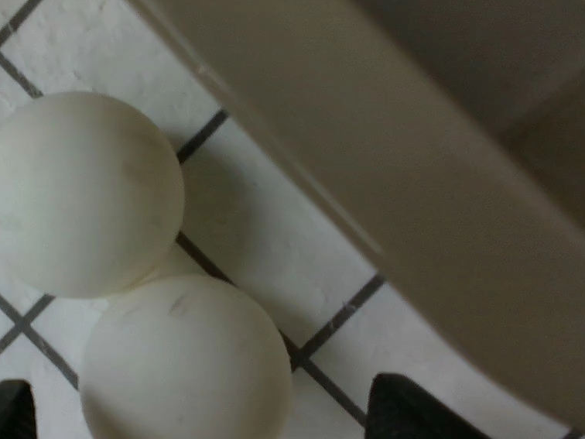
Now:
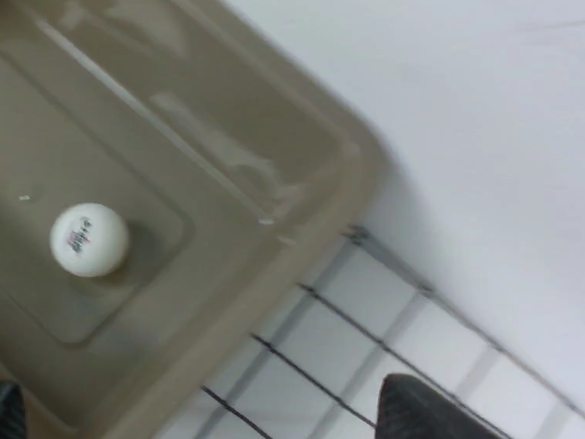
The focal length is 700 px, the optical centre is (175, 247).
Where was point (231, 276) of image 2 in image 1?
out of view
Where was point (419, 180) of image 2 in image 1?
out of view
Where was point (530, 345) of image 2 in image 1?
out of view
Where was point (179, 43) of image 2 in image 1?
out of view
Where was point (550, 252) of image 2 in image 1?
out of view
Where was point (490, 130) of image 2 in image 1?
out of view
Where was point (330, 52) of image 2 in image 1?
out of view
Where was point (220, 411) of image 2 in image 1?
out of view
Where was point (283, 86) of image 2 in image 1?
out of view
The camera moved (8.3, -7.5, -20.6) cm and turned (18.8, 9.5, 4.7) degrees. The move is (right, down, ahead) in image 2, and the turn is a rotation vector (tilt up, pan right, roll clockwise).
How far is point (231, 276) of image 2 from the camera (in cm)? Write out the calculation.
In image 1: out of view, so can't triangulate
Depth by eye ≈ 38.3 cm
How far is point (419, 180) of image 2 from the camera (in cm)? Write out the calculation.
In image 1: out of view, so can't triangulate
Depth by eye ≈ 32.3 cm
